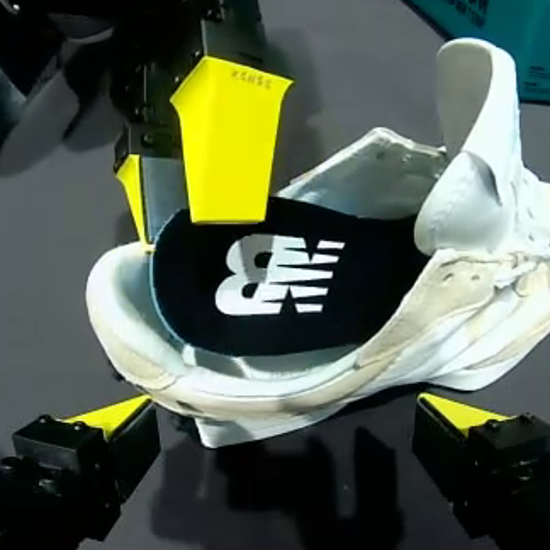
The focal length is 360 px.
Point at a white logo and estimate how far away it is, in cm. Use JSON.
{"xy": [287, 252], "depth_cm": 13.3}
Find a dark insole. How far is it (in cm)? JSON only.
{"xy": [314, 277], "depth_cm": 13.7}
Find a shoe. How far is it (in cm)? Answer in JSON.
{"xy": [479, 243], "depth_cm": 9.8}
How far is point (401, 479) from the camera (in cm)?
16.8
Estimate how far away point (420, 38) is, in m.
0.376
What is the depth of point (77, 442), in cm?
6.3
